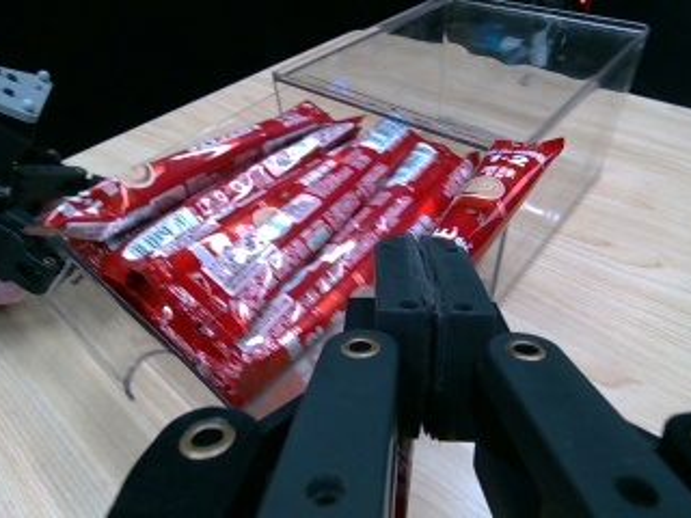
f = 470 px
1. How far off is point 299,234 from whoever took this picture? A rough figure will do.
0.18 m
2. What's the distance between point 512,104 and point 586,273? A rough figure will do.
0.17 m
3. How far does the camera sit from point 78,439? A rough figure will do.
0.24 m
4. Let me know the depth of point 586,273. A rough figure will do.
0.29 m
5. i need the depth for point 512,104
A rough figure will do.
0.38 m
